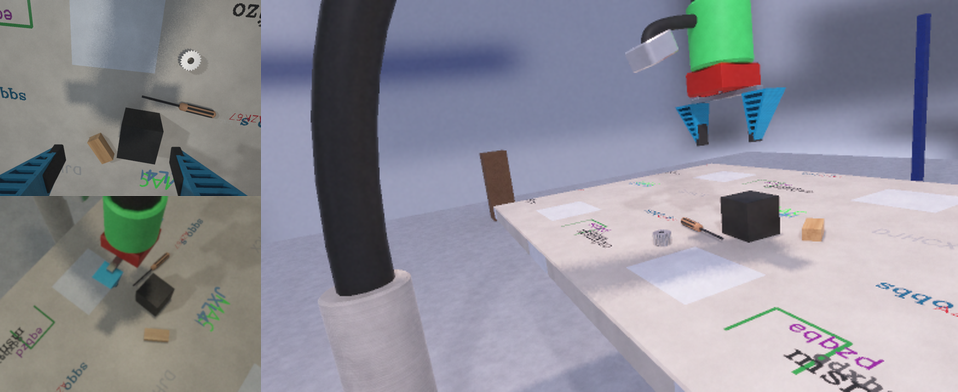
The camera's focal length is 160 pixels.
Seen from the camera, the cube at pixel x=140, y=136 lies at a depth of 19.5 cm.
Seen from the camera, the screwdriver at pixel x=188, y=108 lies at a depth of 22.0 cm.
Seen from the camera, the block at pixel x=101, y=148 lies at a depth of 25.0 cm.
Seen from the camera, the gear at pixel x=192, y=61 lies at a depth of 19.8 cm.
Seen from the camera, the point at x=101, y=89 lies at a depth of 23.1 cm.
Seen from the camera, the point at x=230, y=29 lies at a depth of 19.2 cm.
